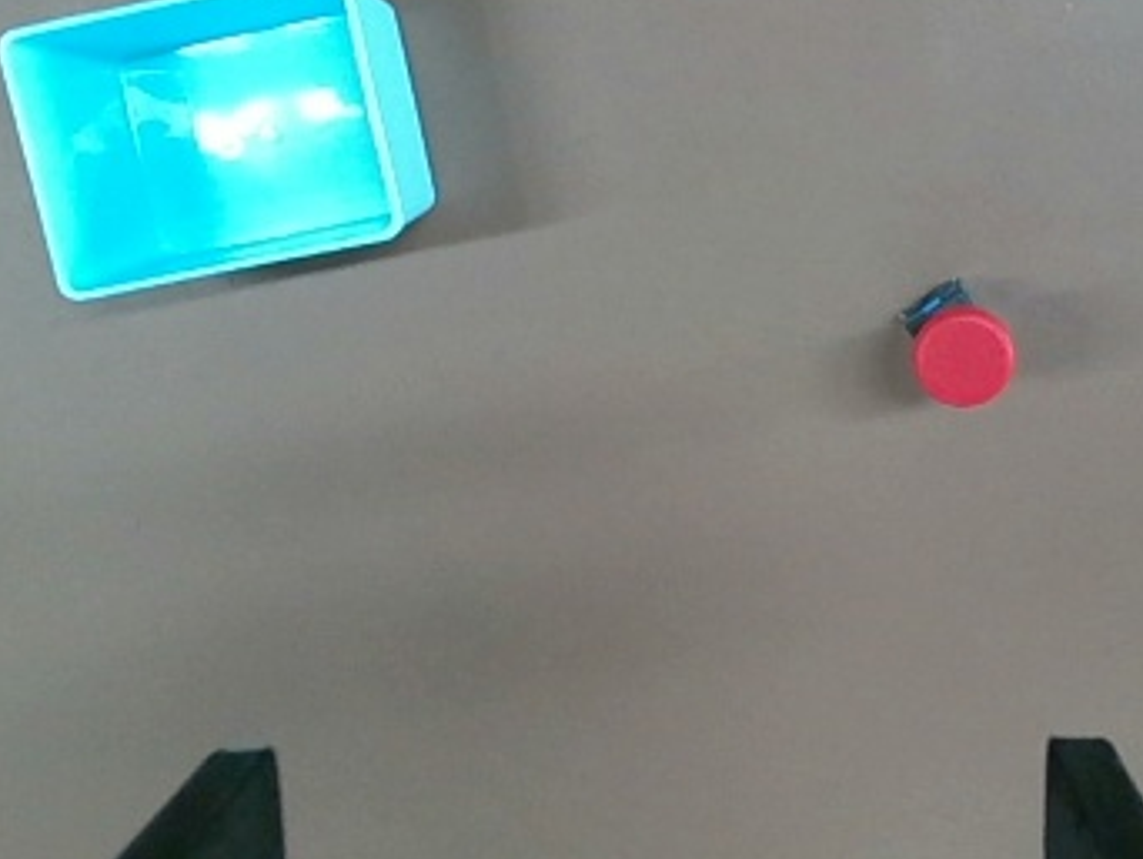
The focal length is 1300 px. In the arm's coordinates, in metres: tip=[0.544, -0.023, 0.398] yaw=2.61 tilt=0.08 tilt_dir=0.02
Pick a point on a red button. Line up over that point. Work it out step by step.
Red button: pixel (967, 352)
Going straight down, the gripper lands at: (796, 303)
Gap right in the picture ≈ 0.067 m
Gap up in the picture ≈ -0.008 m
Picture right, in the arm's axes = (cos(yaw), sin(yaw)) = (cos(2.61), sin(2.61)) = (-0.862, 0.507)
Picture up, in the arm's axes = (-sin(yaw), cos(yaw)) = (-0.507, -0.862)
Move = gap right × picture right + gap up × picture up = 0.067 × (-0.862, 0.507) + (-0.008) × (-0.507, -0.862) = (-0.054, 0.041) m
Goal = tip + move = (0.544, -0.023) + (-0.054, 0.041) = (0.490, 0.018) m
Distance to move = √((-0.054)² + 0.041²) = 0.068 m
Lined up before moving (within 0.02 m)? 0.068 ≥ 0.02, so no
